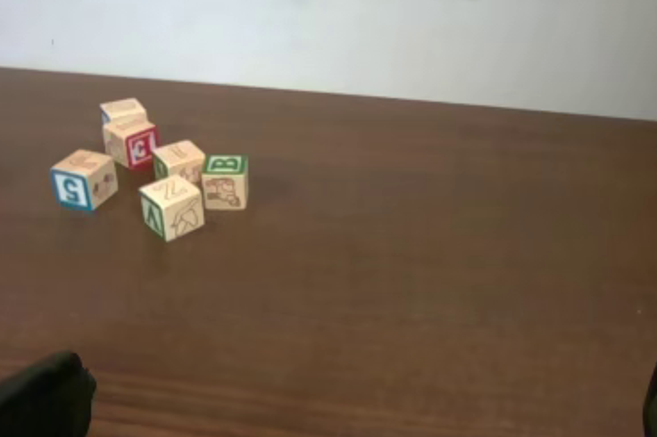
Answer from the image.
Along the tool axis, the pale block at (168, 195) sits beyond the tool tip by 27.1 cm.
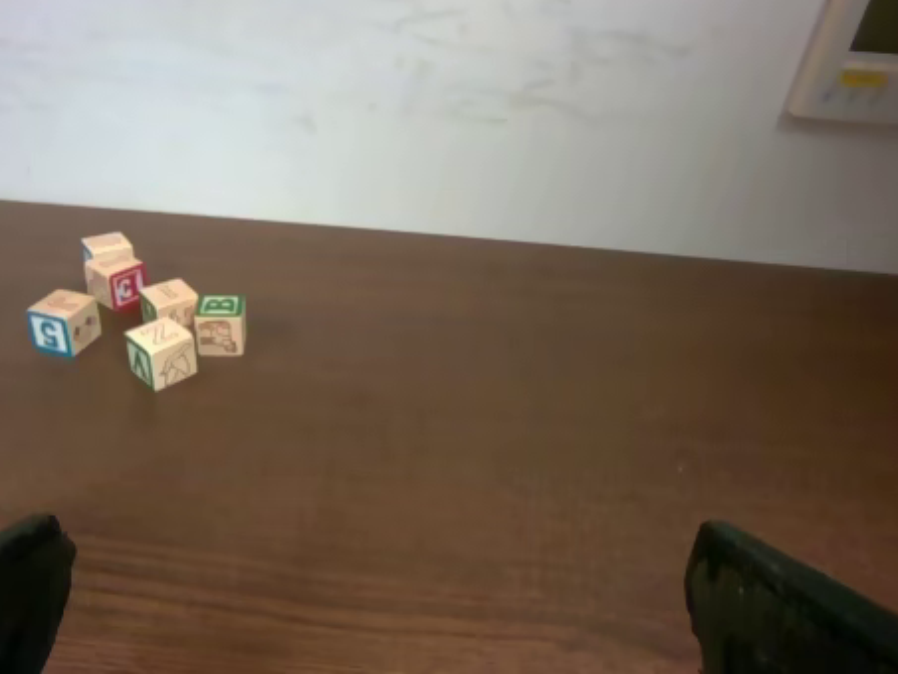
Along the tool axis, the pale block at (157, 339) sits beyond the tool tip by 27.1 cm.
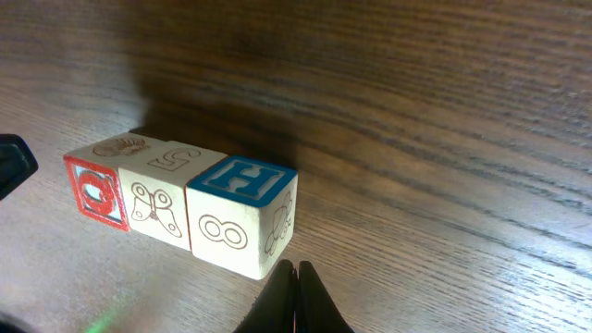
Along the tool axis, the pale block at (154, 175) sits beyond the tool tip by 2.1 cm.
